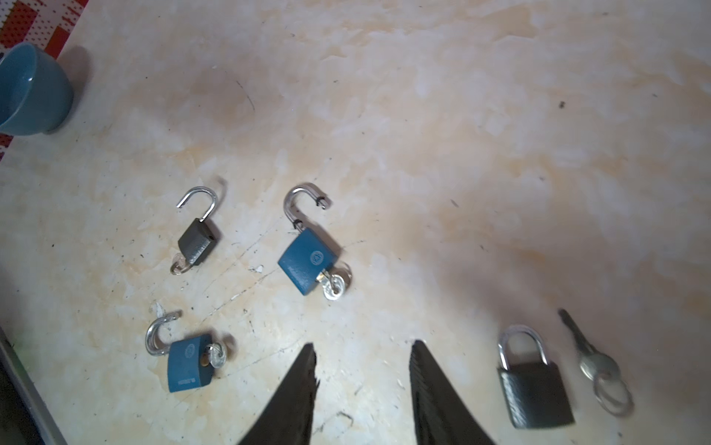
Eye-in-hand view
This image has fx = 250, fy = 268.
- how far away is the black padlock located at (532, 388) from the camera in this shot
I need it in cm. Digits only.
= 14.3
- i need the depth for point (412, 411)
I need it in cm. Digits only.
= 6.3
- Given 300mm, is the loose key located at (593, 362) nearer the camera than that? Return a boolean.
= True
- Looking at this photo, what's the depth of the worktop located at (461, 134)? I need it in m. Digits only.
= 0.189
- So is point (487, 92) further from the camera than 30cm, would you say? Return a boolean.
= False
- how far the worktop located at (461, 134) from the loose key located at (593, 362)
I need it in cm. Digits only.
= 15.6
